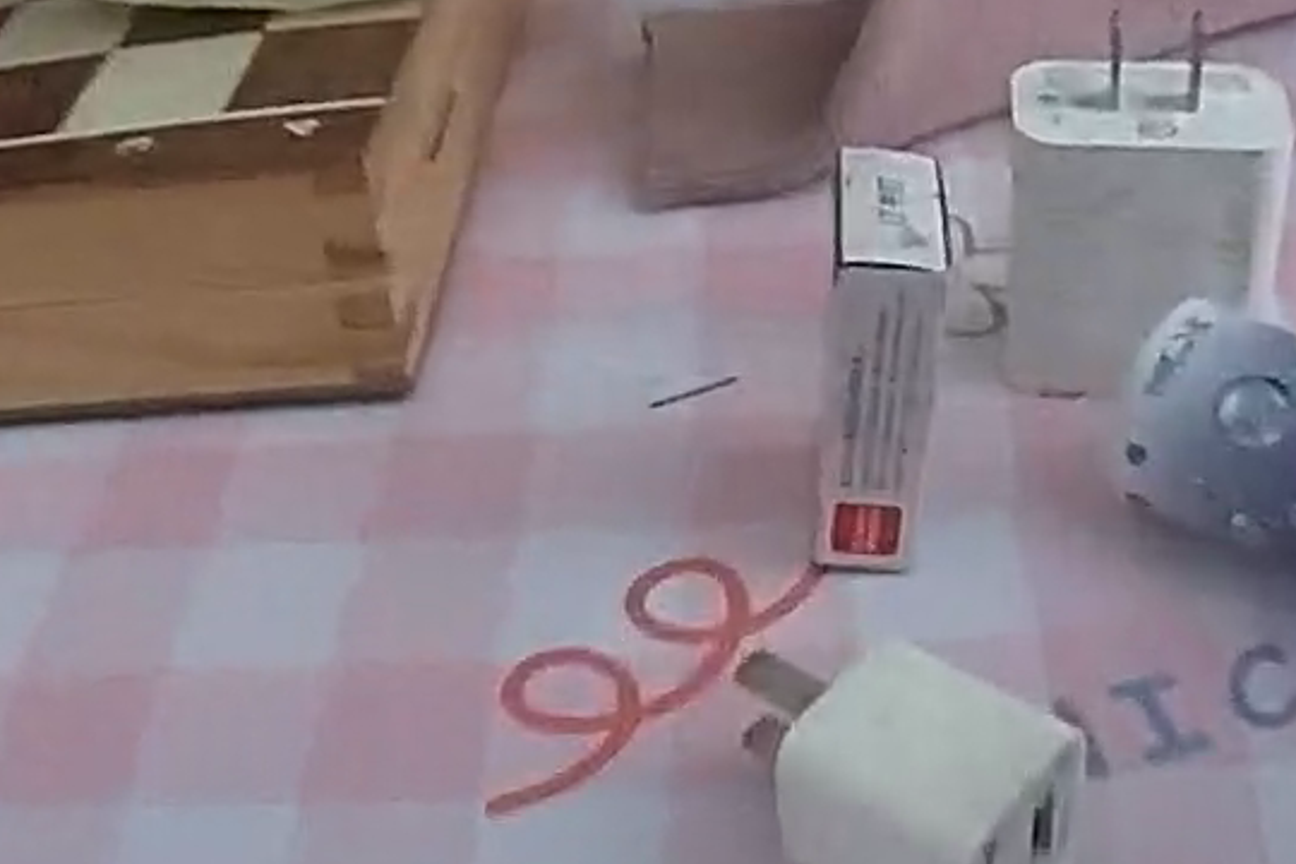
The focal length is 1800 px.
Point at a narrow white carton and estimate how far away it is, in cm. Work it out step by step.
Pixel: (886, 361)
Endpoints: (878, 571), (899, 152)
Size in the image = sqrt((899 - 878)^2 + (571 - 152)^2) = 420 px
Actual size ≈ 6.2 cm
Depth = focal length * actual size / size in the image = 1800 * 6.2 / 420 = 26.6 cm
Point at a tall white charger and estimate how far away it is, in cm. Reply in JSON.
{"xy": [1143, 222], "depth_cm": 27.6}
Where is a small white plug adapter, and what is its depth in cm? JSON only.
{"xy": [927, 798], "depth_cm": 20.7}
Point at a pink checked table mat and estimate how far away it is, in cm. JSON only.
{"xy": [34, 721], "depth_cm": 25.0}
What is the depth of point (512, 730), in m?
0.25
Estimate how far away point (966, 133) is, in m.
0.36
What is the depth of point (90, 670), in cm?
25.8
